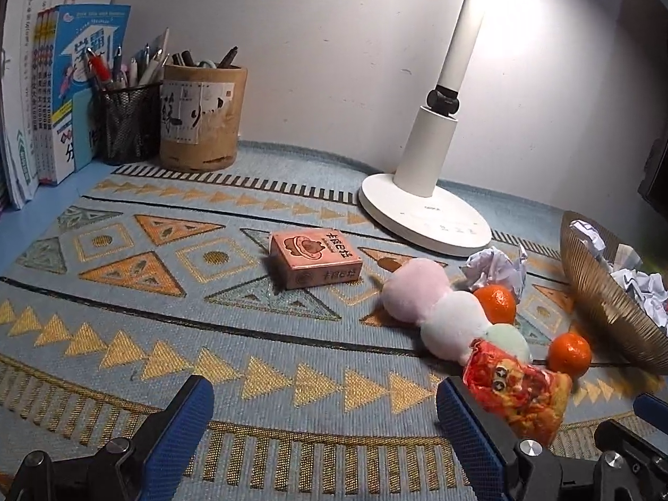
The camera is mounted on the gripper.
Prompt: How broad is the pink box at pixel x=309, y=256, in cm?
Response: The pink box at pixel x=309, y=256 is approximately 5.7 cm in width.

Prompt: Length of the straight line joining the pink box at pixel x=309, y=256 and the ribbed brown bowl at pixel x=601, y=299, in cm?
Response: A string stretched from the pink box at pixel x=309, y=256 to the ribbed brown bowl at pixel x=601, y=299 would measure 26.6 cm.

Prompt: How much jaw opening does the pink-white-green plush at pixel x=418, y=285 require, in cm?
Response: The estimated width of the pink-white-green plush at pixel x=418, y=285 is 3.3 cm.

Prompt: Which sits closer to the camera, the pink box at pixel x=309, y=256 or the red-orange snack bag at pixel x=530, y=395, in this frame?
Response: Weighing the pink box at pixel x=309, y=256 against the red-orange snack bag at pixel x=530, y=395 for camera distance, the nearer is the red-orange snack bag.

